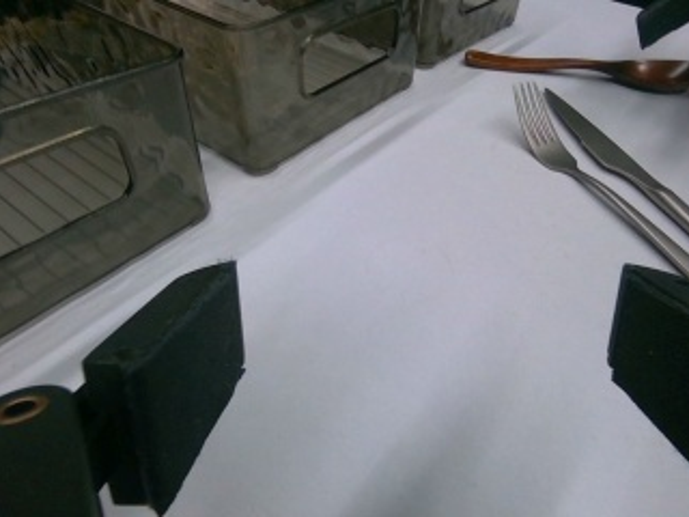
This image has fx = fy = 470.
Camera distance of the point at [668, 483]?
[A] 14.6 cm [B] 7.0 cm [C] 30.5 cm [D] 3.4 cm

[A]

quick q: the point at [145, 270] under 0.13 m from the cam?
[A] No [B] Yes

[A]

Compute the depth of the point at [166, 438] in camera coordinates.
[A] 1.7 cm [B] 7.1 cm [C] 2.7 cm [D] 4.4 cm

[B]

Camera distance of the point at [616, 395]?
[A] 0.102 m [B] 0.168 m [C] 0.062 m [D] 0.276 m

[B]

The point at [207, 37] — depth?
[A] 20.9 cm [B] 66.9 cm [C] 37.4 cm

[A]

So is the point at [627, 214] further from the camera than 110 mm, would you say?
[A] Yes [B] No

[A]

